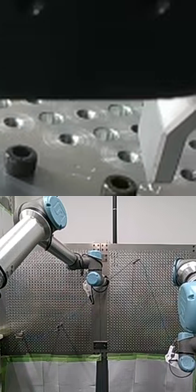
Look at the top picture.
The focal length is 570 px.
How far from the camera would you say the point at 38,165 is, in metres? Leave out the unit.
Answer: 0.169
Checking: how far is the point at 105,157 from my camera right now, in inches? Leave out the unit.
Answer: 7.1
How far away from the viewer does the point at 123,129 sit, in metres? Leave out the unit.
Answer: 0.199
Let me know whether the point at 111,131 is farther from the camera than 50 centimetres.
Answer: No
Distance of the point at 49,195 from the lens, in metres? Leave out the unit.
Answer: 0.157
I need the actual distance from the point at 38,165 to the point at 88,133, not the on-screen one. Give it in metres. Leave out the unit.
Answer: 0.028
